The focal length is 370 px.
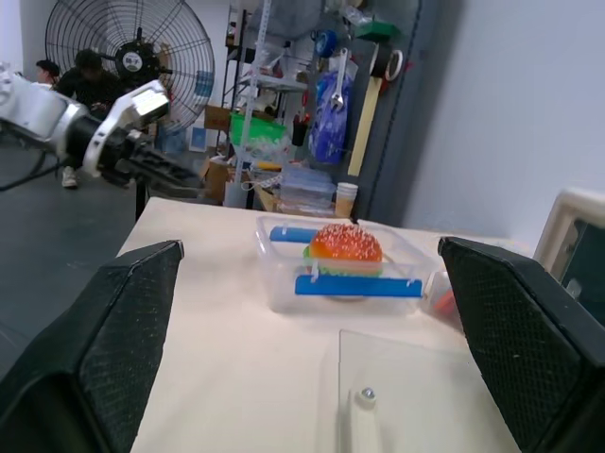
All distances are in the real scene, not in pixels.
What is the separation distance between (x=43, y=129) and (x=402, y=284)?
0.40m

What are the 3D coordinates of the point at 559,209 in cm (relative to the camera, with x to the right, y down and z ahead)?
(20.7, -1.2, 29.1)

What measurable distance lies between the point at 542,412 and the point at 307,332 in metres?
0.32

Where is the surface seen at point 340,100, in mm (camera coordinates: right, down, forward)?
(148, -424, 1266)

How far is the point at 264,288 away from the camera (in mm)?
441

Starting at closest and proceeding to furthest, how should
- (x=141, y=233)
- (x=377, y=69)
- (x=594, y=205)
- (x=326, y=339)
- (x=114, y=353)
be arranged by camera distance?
1. (x=114, y=353)
2. (x=594, y=205)
3. (x=326, y=339)
4. (x=141, y=233)
5. (x=377, y=69)

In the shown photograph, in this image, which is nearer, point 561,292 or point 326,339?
point 561,292

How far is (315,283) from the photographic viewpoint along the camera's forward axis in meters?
0.37

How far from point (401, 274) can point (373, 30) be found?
2.929ft

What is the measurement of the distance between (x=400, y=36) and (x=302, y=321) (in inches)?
37.77

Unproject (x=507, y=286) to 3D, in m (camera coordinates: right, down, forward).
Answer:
(0.041, 0.012, 0.072)

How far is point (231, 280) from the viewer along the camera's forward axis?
1.482 feet

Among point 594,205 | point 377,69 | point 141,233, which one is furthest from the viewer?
point 377,69

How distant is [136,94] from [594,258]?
1.434 feet

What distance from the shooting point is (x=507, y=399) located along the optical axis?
2.81 inches

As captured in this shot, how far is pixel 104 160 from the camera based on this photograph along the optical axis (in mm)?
367

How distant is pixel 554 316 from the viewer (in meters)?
0.06

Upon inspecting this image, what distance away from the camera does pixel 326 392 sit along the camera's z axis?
11.61 inches

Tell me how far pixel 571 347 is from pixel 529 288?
13 mm

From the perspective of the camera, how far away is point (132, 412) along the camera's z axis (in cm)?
6.9

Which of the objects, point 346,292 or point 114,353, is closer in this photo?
point 114,353

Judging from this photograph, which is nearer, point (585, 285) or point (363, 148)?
point (585, 285)

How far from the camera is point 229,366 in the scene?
0.31m
